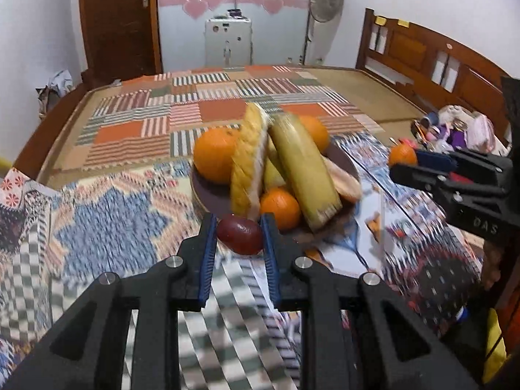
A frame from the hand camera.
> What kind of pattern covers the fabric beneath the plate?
The fabric has a patchwork pattern that includes checks, stripes and floral motifs.
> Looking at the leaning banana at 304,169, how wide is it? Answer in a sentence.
I'd estimate 4.1 cm.
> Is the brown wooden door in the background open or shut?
The brown wooden door appears to be shut.
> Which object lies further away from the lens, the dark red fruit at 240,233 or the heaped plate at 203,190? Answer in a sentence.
It's the heaped plate.
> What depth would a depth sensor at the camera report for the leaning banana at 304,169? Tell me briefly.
19.0 cm from the camera.
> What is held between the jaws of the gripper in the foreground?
A dark red, rounded fruit
